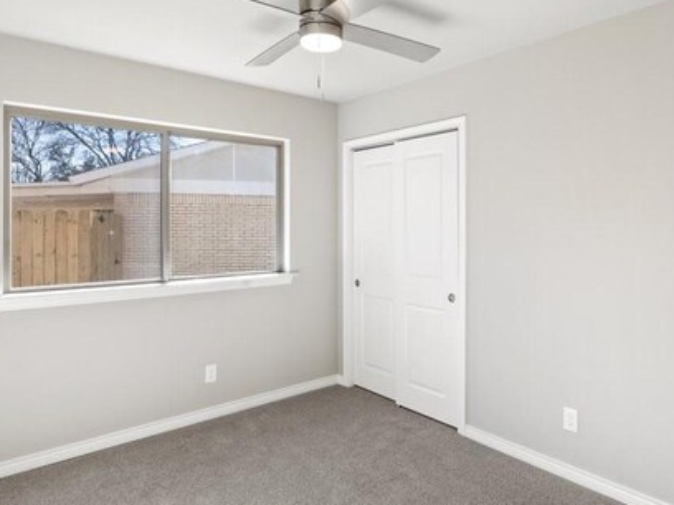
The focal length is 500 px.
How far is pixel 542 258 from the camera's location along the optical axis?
2751 millimetres

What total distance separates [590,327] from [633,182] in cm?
77

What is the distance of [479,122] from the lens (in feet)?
10.1

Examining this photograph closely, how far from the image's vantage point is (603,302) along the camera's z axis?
2469 millimetres

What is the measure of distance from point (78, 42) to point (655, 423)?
3.61 m

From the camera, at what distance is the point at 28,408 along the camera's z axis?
117 inches

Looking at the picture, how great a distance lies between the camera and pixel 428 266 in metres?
3.50

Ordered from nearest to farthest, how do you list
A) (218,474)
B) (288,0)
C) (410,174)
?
(288,0), (218,474), (410,174)

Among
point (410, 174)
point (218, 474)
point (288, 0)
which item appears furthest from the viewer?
point (410, 174)

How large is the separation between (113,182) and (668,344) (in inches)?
129

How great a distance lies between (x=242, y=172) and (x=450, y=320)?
74.5 inches

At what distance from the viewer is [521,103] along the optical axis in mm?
2826

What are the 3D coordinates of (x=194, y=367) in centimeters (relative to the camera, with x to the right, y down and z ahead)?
(-97, 79, 357)

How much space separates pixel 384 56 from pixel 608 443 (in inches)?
97.8

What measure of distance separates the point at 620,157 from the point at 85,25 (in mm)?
2790

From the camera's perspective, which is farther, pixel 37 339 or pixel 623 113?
pixel 37 339

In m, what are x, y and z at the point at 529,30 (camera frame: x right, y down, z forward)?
(1.02, -1.18, 2.58)

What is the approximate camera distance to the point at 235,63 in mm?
3221

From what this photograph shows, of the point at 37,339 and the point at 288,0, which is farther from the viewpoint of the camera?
the point at 37,339

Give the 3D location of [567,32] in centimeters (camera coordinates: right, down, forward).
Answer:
(123, -117, 257)

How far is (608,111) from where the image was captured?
2.42 m

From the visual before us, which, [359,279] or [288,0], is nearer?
[288,0]

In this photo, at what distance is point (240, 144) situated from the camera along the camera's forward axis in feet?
12.6
